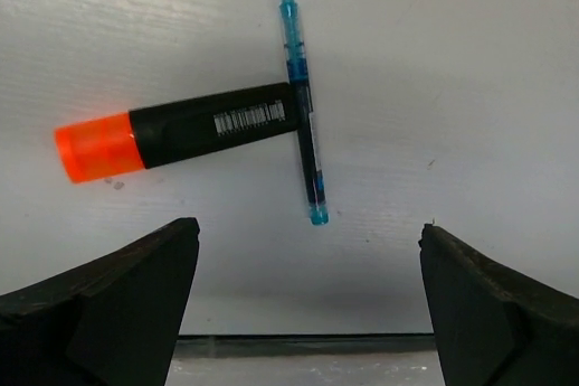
Input: Check whether the end effector's approach axis comes within 2.7 centimetres of the thin blue pen at pixel column 304, row 109. Answer in JSON.
Output: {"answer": true}
Input: Check whether the end effector's approach axis comes within 3.7 centimetres of the orange cap at pixel column 101, row 147. Answer in JSON.
Output: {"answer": false}
Input: I want to know how far the orange cap at pixel column 101, row 147 is from the camera. (Unit: cm) Roughly is fine. Answer in JSON.
Output: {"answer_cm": 19}
Input: Along the approach axis only, how far from the fingertips to the thin blue pen at pixel column 304, row 109 in cm? Roughly is fine. Answer in JSON.
Output: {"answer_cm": 8}
